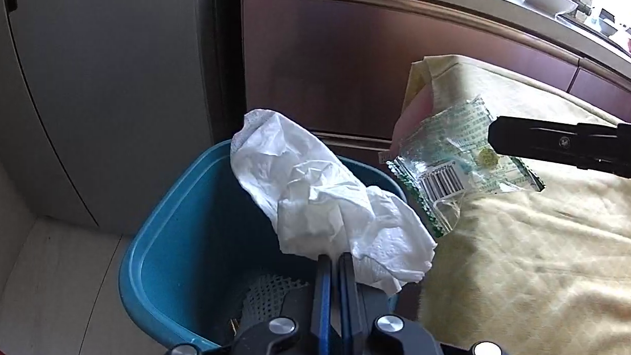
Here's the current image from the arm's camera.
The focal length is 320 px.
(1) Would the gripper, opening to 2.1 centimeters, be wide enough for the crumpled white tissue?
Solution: No
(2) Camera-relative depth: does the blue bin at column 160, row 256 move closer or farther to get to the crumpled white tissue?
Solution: Closer
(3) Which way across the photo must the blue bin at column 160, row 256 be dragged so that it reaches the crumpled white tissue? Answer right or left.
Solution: Right
